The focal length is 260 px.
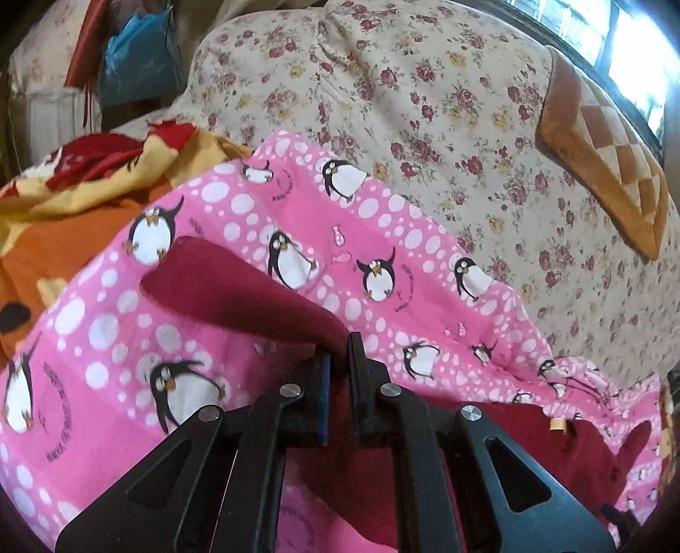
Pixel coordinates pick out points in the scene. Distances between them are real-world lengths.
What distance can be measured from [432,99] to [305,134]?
0.585 feet

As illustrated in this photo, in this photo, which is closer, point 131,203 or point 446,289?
point 131,203

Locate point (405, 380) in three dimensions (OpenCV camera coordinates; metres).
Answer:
(0.070, 0.104, 0.248)

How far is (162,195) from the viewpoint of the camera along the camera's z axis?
0.191 m

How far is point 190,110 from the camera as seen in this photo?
351mm

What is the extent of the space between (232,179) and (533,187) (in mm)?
372

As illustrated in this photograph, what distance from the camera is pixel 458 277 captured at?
281 millimetres

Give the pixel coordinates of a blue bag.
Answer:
[140,55]

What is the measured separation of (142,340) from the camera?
4.58 inches

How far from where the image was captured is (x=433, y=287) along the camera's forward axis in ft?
0.939

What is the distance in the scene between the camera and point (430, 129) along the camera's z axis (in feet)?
0.951

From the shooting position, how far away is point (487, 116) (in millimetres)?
260

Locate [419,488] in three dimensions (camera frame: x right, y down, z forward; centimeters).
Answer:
(1.7, 4.3, 3.9)

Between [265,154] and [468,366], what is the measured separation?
0.362 meters

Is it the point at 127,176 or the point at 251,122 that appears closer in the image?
the point at 127,176

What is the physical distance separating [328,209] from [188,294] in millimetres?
190

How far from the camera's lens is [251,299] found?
0.130 metres

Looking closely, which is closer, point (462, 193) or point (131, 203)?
point (131, 203)

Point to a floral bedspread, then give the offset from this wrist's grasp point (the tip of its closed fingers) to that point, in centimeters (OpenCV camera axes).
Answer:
[446, 128], offset (14.7, -23.4, 15.3)

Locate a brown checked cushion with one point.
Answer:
(608, 170)
